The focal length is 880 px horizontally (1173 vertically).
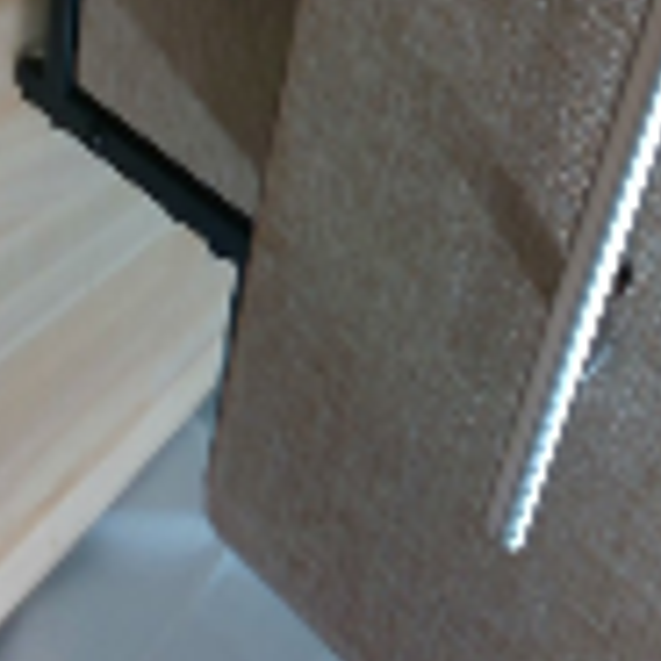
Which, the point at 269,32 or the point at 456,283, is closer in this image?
the point at 456,283

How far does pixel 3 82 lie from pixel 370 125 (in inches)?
12.02

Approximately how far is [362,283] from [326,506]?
0.203 ft

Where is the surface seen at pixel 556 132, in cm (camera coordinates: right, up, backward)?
(5.9, 3.9, -23.2)

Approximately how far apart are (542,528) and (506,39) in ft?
0.343

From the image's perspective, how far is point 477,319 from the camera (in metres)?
0.255

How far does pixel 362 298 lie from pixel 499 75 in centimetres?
6.8

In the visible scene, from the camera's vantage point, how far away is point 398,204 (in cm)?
26.1

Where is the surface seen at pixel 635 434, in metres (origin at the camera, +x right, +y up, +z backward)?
(0.081, -0.021, -0.238)

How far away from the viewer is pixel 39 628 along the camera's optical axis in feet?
2.357

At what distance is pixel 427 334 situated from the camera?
0.871 feet

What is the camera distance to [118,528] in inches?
30.38

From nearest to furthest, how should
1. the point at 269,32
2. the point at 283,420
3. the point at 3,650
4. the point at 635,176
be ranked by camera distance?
the point at 635,176 < the point at 283,420 < the point at 269,32 < the point at 3,650

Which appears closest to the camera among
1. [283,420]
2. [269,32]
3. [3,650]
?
[283,420]

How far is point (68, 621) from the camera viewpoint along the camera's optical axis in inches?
28.59

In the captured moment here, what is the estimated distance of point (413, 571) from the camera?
28.6cm

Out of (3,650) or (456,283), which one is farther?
(3,650)

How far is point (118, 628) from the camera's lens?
28.72 inches

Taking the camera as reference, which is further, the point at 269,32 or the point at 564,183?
the point at 269,32

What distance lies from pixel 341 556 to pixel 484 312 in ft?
0.285

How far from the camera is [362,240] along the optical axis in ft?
0.886

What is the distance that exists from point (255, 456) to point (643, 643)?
0.133 meters

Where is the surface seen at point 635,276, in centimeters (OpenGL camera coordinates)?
(7.9, 1.0, -22.9)
